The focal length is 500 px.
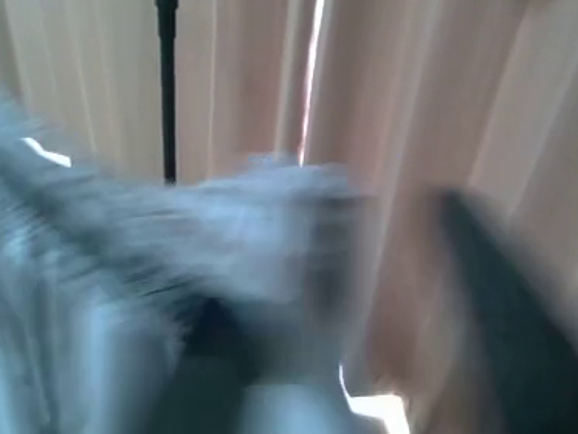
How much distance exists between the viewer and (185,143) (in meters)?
1.093

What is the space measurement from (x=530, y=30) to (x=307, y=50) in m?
0.330

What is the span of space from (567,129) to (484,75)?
127mm

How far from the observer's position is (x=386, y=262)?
2.924ft

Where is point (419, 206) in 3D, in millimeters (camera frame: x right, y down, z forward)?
(208, -16, 799)

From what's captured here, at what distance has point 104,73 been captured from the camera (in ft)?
3.558

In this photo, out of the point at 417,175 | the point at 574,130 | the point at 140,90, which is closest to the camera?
the point at 574,130

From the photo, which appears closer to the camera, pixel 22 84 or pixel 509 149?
pixel 509 149

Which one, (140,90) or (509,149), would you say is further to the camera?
(140,90)

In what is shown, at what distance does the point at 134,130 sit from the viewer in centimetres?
114.7

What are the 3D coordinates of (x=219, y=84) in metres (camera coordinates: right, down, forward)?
(-0.124, -0.236, 0.908)

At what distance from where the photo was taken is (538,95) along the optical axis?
24.46 inches

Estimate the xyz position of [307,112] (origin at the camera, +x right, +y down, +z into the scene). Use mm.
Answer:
(31, -173, 840)

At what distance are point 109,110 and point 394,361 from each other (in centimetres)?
82.0

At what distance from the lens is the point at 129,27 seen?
97.8 cm

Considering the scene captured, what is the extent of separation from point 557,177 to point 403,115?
0.757 feet

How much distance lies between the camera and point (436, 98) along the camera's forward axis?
0.694 m

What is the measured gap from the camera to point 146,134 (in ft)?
3.676

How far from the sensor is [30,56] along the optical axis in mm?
1211

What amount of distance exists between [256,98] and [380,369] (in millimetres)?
603

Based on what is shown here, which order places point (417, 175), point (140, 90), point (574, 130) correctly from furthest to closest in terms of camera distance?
point (140, 90)
point (417, 175)
point (574, 130)

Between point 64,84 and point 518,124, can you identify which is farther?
point 64,84

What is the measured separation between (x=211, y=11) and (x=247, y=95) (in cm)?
14.6
